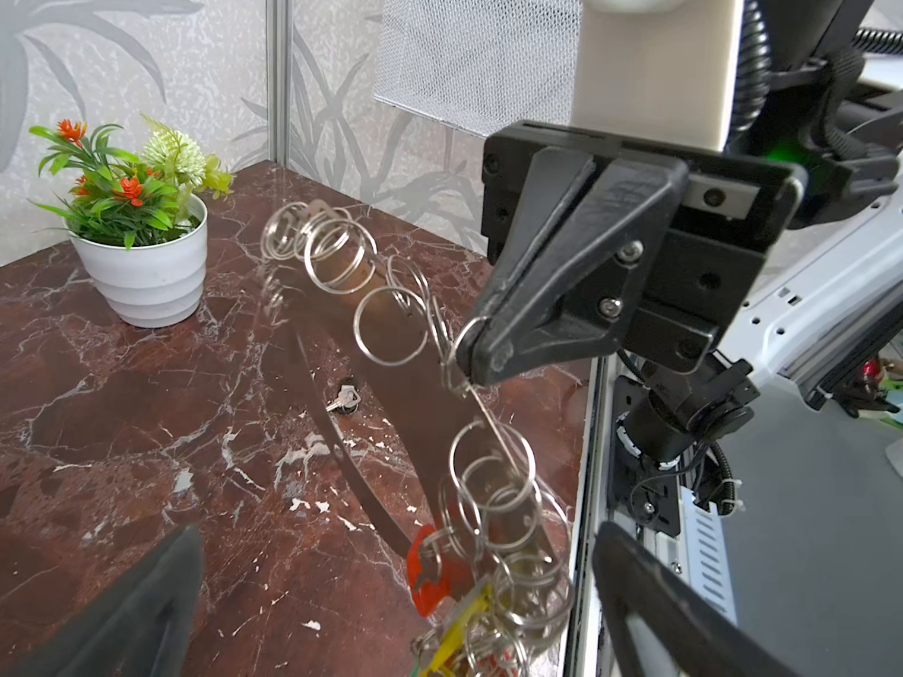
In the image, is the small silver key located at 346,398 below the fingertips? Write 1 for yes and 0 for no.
0.
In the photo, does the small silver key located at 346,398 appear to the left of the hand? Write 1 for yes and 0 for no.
1
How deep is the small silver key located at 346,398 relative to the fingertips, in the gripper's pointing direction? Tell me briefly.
11.8 in.
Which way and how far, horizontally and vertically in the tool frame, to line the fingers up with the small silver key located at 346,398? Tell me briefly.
Shift 2.0 in to the left and 7.3 in down.
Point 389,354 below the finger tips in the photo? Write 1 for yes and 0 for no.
0.
